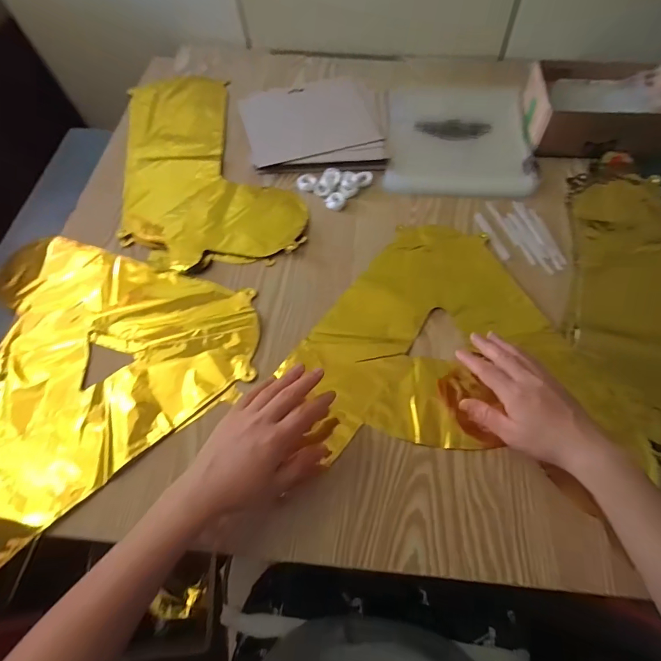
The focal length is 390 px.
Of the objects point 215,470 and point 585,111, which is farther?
point 585,111

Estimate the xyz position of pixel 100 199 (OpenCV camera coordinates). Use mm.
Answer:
(-328, -189, 579)

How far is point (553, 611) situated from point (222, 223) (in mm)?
770

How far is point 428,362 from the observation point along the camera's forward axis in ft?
1.401

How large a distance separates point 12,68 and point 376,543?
52.87 inches

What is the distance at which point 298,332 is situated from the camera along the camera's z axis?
0.464 metres

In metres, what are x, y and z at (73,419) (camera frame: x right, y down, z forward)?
(-0.266, 0.093, 0.424)

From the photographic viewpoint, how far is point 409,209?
540 millimetres

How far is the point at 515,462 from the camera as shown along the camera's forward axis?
38.0 cm

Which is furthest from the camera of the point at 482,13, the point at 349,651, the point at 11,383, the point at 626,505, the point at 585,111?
the point at 482,13

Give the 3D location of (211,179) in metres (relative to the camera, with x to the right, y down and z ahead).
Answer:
(-0.172, -0.222, 0.583)

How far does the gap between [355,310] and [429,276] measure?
0.350 ft

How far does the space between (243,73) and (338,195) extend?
362 mm

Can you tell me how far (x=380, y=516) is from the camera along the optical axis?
36.4 centimetres

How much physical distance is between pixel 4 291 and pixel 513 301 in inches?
25.42

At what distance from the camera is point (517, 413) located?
346 mm

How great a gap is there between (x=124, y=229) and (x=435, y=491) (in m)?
0.504

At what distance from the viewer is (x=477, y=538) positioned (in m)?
0.351

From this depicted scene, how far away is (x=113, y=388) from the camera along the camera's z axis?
0.442 m

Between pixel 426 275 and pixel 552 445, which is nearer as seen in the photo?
pixel 552 445

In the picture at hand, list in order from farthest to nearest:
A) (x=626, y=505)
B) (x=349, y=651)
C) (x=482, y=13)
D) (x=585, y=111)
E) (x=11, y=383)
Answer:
1. (x=482, y=13)
2. (x=585, y=111)
3. (x=11, y=383)
4. (x=349, y=651)
5. (x=626, y=505)

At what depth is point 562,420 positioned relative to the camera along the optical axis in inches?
12.93

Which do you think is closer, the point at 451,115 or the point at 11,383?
the point at 11,383
